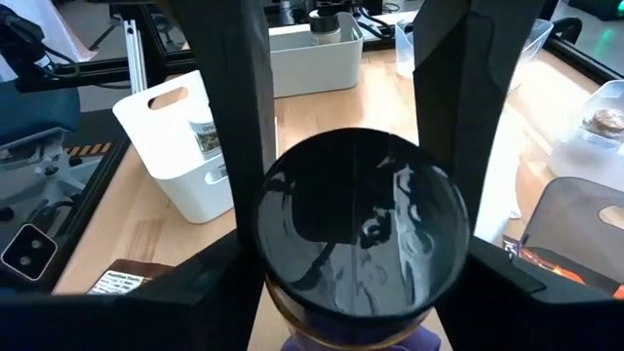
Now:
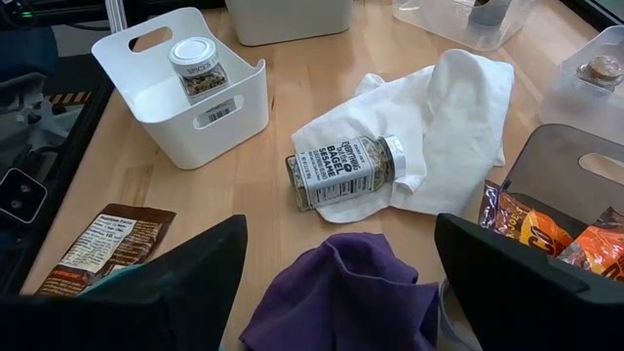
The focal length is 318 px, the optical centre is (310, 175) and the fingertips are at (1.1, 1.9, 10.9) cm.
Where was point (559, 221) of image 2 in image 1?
[587, 279]
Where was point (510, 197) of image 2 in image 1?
[531, 253]
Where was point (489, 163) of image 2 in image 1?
[505, 215]
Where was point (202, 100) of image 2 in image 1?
[215, 156]
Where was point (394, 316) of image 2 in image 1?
out of view
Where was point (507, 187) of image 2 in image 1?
[526, 241]
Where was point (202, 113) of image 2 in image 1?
[214, 168]
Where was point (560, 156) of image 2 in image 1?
[578, 209]
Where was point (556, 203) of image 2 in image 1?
[581, 259]
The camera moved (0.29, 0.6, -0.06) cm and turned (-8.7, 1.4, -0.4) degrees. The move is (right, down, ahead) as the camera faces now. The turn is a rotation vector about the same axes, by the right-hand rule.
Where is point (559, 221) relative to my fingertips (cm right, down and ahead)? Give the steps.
Same point in image 1: (587, 279)
Lens distortion: small
With the camera's turn undone = (587, 279) rotated by (8.7, -1.4, 0.4) degrees = (563, 228)
Shift in y = 228 - 221 = 7 px, too small to triangulate
Estimated depth ≈ 26.9 cm
Right of the camera ≈ 21.4 cm
Down from the camera ≈ 4.0 cm
Offset = (right, down, depth) - fingertips = (21.4, 4.0, 26.9) - (1.1, 1.9, 10.9) = (20.3, 2.1, 16.0) cm
Is that point where the fingertips would close? no
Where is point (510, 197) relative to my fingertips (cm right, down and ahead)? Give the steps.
Same point in image 1: (531, 253)
Lens distortion: small
With the camera's turn undone = (531, 253) rotated by (8.7, -1.4, 0.4) degrees = (514, 204)
Shift in y = 204 - 197 = 7 px, too small to triangulate
Estimated depth ≈ 24.3 cm
Right of the camera ≈ 15.5 cm
Down from the camera ≈ 1.7 cm
Offset = (right, down, depth) - fingertips = (15.5, 1.7, 24.3) - (1.1, 1.9, 10.9) = (14.4, -0.2, 13.4) cm
Is that point where the fingertips would close? no
